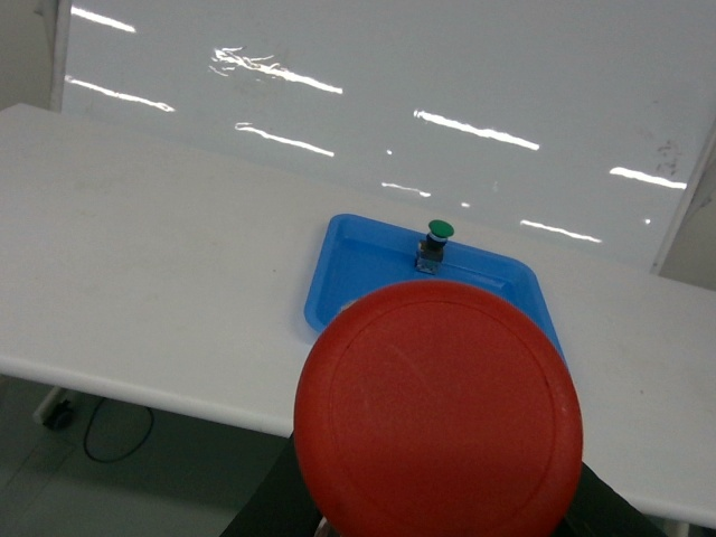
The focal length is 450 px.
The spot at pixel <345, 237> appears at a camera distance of 67.7 cm.
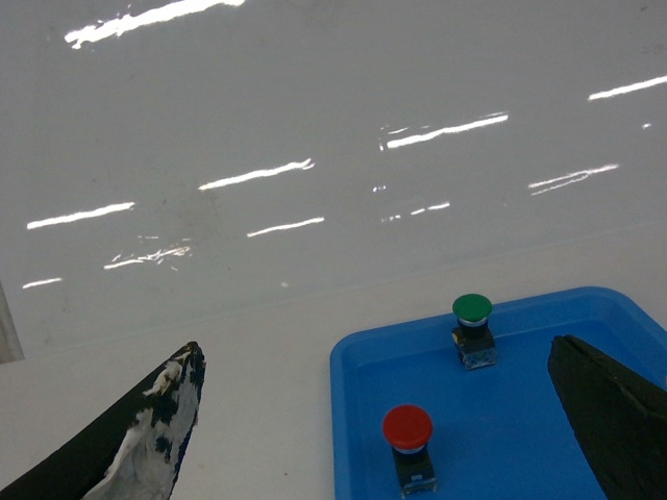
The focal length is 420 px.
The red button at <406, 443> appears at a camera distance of 30.6 cm.
